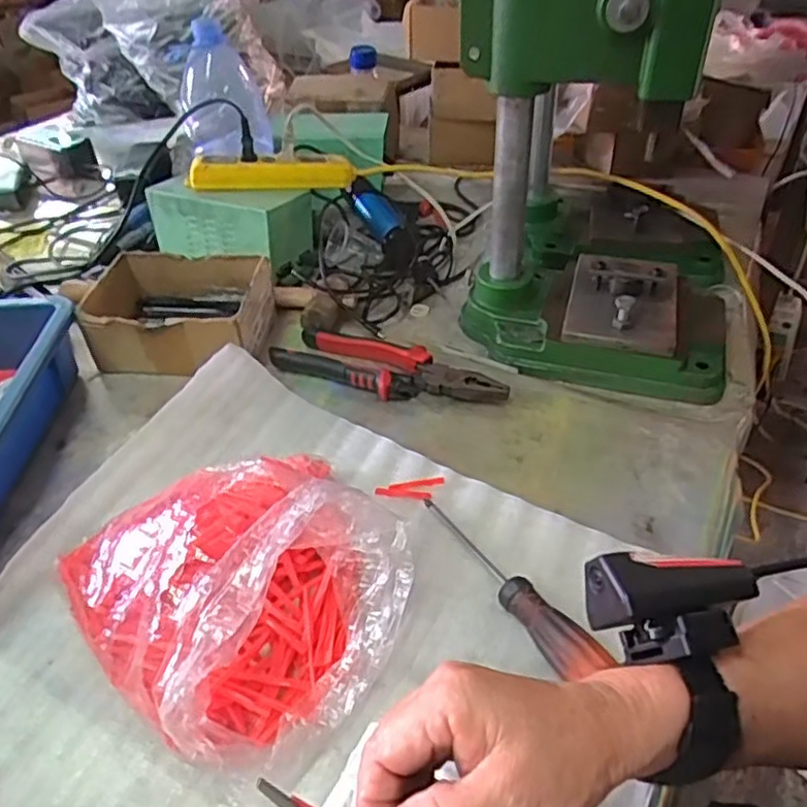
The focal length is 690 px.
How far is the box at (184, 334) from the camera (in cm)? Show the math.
Edge pixels: (76, 309), (275, 317)
Actual size across the view ≈ 20.1 cm
Size in pixels = sqrt((275 - 76)^2 + (317 - 309)^2) = 199 px
Depth = focal length * actual size / size in pixels = 690 * 20.1 / 199 = 69.7 cm
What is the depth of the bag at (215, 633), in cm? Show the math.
Edge pixels: (117, 691), (397, 518)
Actual size across the view ≈ 20.5 cm
Size in pixels = sqrt((397 - 117)^2 + (691 - 518)^2) = 329 px
Depth = focal length * actual size / size in pixels = 690 * 20.5 / 329 = 43.0 cm
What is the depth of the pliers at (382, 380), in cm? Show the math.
Edge pixels: (268, 350), (510, 393)
Actual size across the view ≈ 23.1 cm
Size in pixels = sqrt((510 - 268)^2 + (393 - 350)^2) = 246 px
Depth = focal length * actual size / size in pixels = 690 * 23.1 / 246 = 64.8 cm
